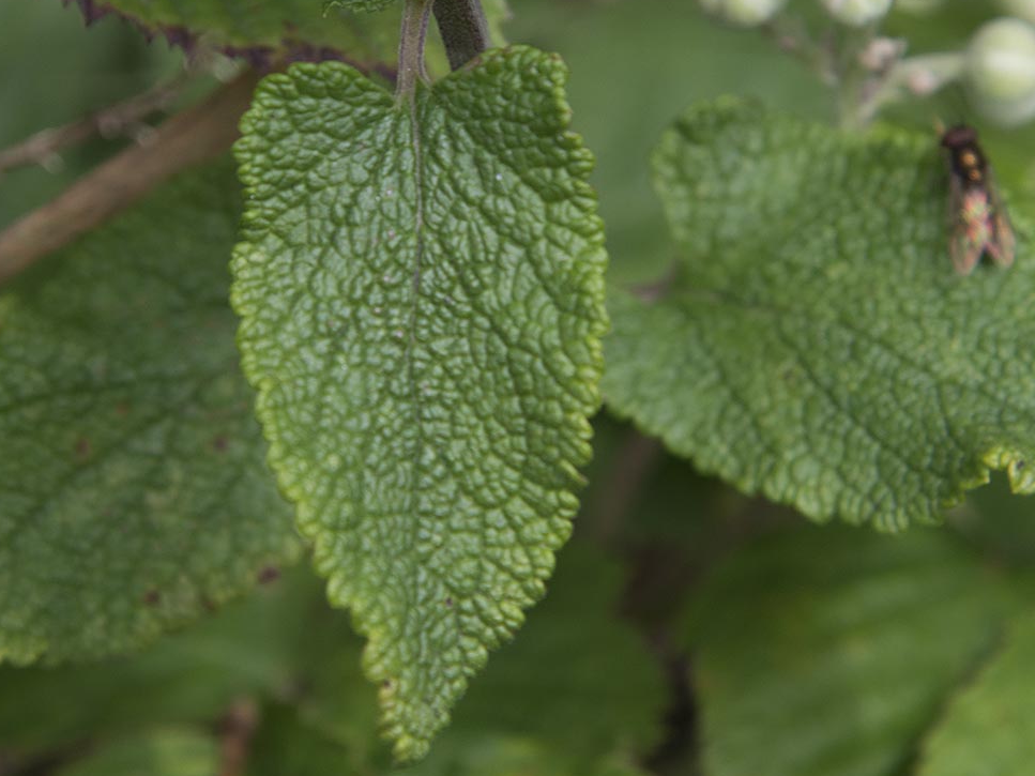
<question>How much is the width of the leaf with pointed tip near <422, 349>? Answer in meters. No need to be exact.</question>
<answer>0.02</answer>
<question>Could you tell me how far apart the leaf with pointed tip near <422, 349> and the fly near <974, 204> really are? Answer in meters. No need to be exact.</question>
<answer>0.04</answer>
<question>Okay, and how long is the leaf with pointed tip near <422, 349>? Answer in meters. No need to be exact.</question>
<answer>0.04</answer>
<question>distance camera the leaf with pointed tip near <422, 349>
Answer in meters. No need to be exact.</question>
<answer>0.11</answer>
